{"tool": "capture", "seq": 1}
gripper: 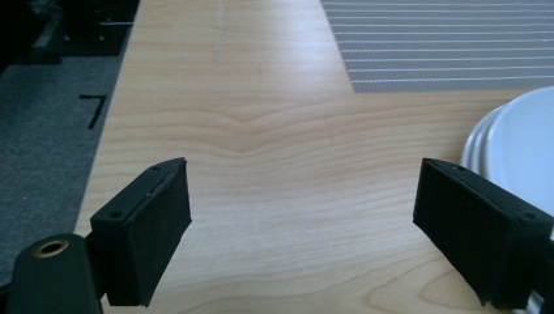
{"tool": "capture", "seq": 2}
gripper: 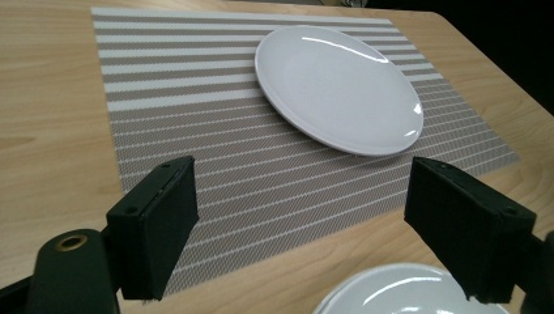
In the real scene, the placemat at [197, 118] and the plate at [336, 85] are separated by 17 centimeters, point to point.
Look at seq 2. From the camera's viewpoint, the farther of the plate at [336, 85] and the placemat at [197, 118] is the plate.
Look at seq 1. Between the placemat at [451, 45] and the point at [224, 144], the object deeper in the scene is the placemat at [451, 45].
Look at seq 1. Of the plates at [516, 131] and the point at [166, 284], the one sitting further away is the plates at [516, 131].
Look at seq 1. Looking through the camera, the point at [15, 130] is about 92 centimeters away.
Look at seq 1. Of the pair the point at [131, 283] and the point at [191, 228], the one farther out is the point at [191, 228].
